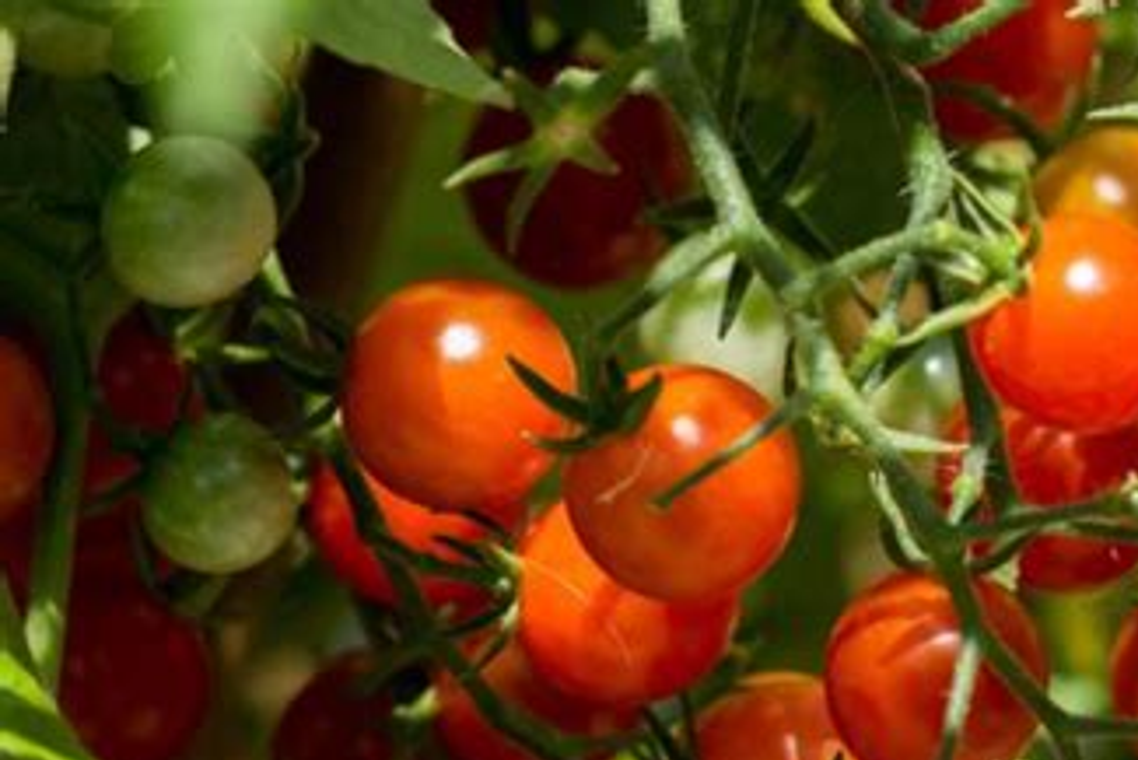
Operator: Depth of the glossy red fruit at <1076, 485> from the viewer?
Robot: The distance from the camera to the glossy red fruit at <1076, 485> is 56.8 cm.
Operator: distance camera the orange cherry tomato at <702, 516>
Robot: Along the camera's viewing axis, the orange cherry tomato at <702, 516> is 53.6 cm out.
Operator: Guess how far the spot at <922, 730> is from the lens.
Robot: The distance between the lens and the spot at <922, 730> is 53.8 cm.
